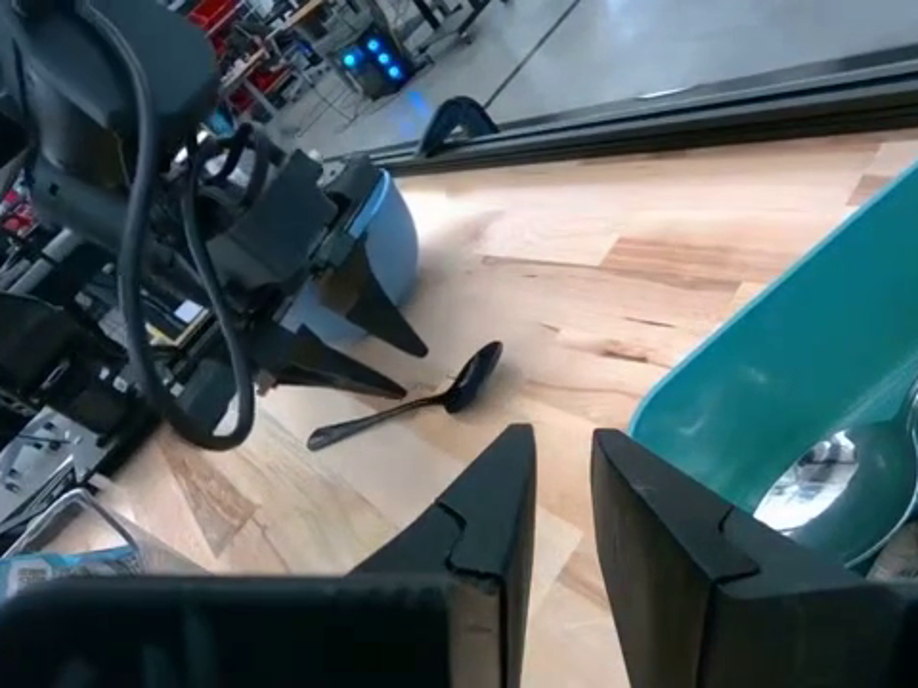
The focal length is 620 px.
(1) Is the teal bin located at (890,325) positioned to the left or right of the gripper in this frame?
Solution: right
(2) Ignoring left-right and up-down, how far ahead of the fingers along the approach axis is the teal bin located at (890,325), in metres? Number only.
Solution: 0.088
